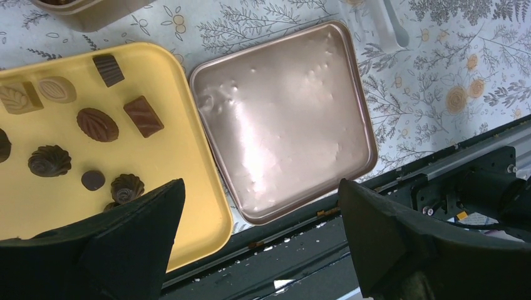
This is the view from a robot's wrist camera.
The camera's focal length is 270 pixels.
remaining stroke from fingertips to the yellow tray @ (45, 203)	3.9 cm.
remaining stroke from fingertips to the chocolate @ (139, 109)	10.4 cm.
the chocolate @ (139, 109) horizontal side vs hand	Left.
the yellow tray @ (45, 203) left-right offset from the jaws	Left by 20.1 cm.
